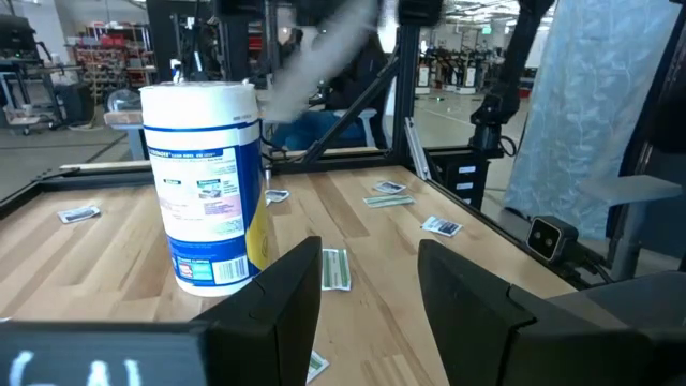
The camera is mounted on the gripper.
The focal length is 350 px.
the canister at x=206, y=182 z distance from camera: 13.0 in
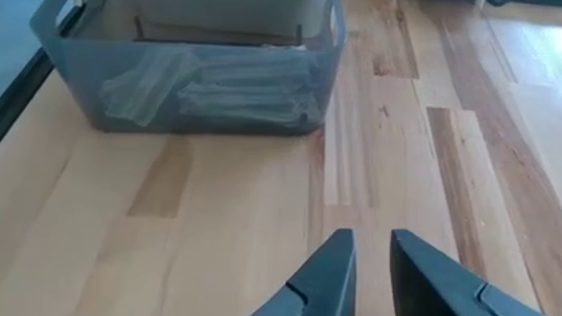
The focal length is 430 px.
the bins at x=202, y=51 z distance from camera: 11.2 in
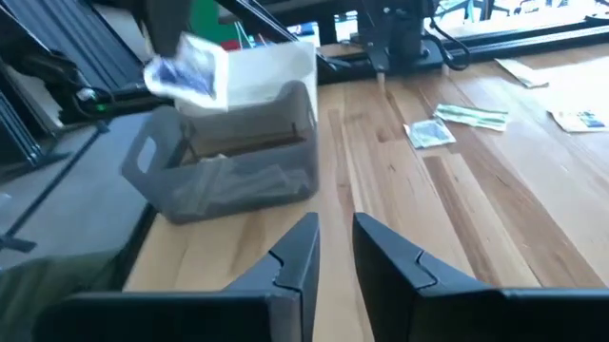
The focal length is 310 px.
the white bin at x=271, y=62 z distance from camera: 20.0 in
